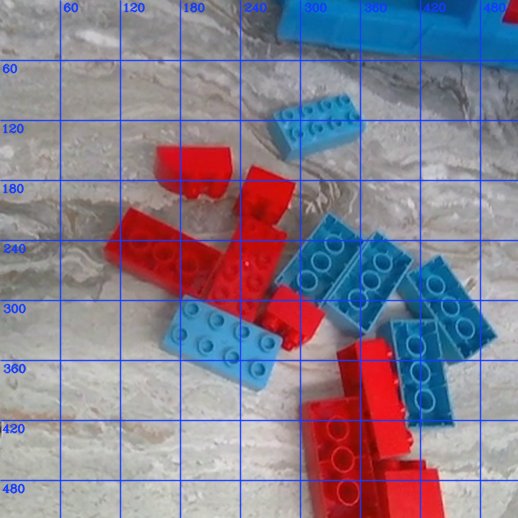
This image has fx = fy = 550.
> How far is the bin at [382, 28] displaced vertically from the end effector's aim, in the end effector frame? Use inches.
up: 0.8 inches
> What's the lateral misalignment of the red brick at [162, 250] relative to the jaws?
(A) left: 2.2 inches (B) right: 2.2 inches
A
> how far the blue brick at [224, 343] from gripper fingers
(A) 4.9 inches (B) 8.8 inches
B
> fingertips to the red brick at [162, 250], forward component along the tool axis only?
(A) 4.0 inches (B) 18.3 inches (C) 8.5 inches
C
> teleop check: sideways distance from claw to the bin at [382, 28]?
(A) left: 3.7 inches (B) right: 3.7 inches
B
